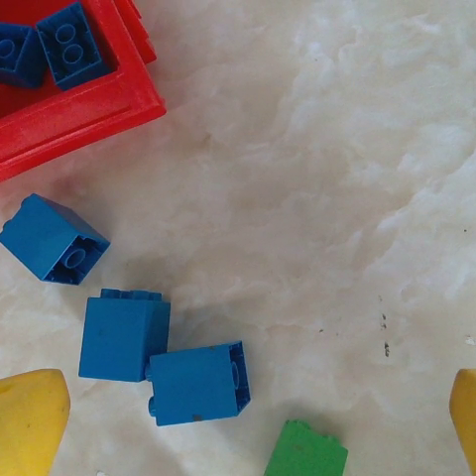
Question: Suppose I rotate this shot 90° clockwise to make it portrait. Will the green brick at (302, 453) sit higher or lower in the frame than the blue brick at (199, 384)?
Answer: lower

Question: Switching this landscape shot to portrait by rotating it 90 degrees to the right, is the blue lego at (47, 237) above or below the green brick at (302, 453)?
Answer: above

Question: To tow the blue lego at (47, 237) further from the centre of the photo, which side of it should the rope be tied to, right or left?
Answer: left

